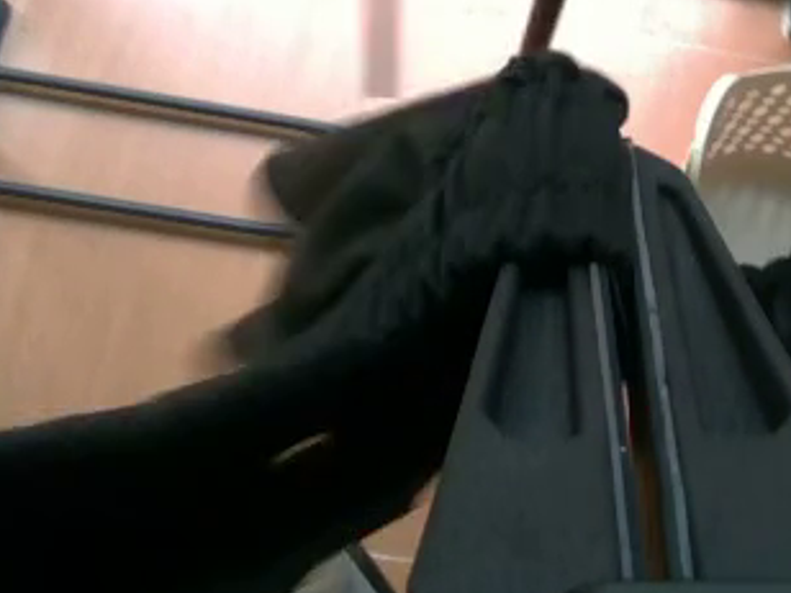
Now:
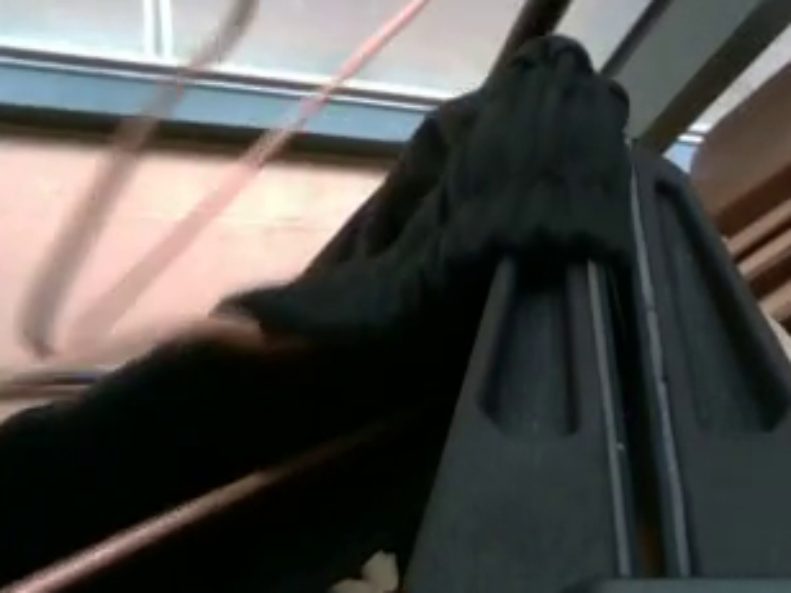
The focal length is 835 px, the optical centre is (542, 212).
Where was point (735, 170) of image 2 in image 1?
out of view
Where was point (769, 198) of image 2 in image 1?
out of view
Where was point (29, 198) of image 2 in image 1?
out of view
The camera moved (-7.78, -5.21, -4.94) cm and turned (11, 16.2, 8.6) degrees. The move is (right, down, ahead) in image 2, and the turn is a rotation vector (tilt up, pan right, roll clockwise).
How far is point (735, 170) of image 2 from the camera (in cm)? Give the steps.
In image 1: out of view, so can't triangulate
Estimated depth ≈ 140.6 cm
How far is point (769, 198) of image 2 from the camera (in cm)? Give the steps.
In image 1: out of view, so can't triangulate
Estimated depth ≈ 139.4 cm
